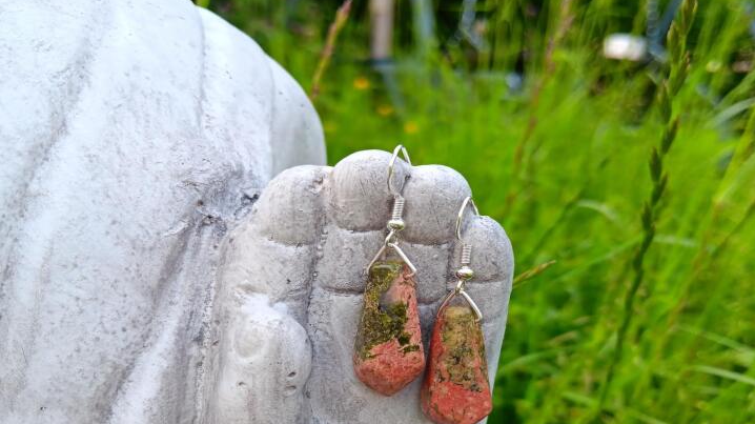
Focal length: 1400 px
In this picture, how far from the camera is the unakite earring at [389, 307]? 246 mm
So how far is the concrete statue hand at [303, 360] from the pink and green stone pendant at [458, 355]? 29 mm
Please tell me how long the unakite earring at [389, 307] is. 44 mm
